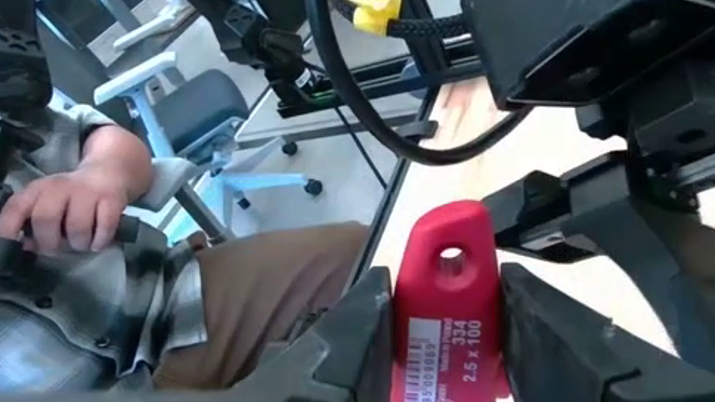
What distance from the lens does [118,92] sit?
1382 millimetres

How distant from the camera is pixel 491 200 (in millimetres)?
180

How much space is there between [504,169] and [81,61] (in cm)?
195.2

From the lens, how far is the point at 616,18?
95 millimetres

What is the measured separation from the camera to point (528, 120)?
0.496m

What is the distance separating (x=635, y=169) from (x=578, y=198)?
0.019m

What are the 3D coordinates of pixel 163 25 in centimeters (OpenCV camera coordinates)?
(-78.8, -71.5, 202.6)

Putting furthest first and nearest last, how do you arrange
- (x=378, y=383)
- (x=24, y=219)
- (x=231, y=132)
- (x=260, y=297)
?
(x=231, y=132) → (x=260, y=297) → (x=24, y=219) → (x=378, y=383)

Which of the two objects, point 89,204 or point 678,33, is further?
point 89,204

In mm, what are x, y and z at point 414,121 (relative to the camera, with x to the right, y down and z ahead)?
(71, -96, 584)

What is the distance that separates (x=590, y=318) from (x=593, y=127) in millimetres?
83

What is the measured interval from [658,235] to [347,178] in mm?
1710

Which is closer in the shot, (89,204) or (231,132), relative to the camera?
(89,204)

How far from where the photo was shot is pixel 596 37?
0.330 feet

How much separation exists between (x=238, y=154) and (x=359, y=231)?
162.7 centimetres

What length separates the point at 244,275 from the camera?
67.2 centimetres

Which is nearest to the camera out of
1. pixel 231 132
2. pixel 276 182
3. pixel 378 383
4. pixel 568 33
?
pixel 378 383

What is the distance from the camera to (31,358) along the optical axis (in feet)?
1.868

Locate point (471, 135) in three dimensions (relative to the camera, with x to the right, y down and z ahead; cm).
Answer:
(12.7, -7.3, 52.4)

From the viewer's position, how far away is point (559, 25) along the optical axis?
103 millimetres

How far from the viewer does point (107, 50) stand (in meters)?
2.048

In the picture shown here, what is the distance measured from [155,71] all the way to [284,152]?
836mm

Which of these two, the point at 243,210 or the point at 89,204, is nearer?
the point at 89,204
